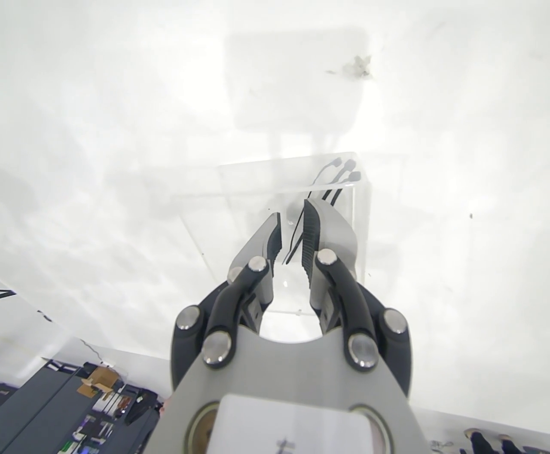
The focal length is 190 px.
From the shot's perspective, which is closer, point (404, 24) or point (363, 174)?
point (404, 24)

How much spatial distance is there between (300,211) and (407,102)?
0.270 feet

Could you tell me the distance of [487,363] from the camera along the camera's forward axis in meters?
0.18

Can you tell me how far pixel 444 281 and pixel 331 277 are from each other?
0.403 feet

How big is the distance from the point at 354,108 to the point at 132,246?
0.744 ft

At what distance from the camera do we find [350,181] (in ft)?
0.38

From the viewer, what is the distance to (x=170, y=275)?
0.667 ft

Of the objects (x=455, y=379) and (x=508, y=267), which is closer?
(x=508, y=267)

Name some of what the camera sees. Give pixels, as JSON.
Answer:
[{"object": "clear box", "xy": [258, 180]}]

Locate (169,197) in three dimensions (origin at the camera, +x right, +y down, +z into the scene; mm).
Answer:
(-95, -11, 147)

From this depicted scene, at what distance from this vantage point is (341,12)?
0.08 metres

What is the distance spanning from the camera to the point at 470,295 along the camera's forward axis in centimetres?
14.5

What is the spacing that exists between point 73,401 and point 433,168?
5.54m

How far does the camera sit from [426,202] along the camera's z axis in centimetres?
11.3

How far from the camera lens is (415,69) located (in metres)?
0.08

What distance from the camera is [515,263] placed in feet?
0.41

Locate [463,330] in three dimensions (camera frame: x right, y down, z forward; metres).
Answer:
(0.150, 0.103, 0.167)
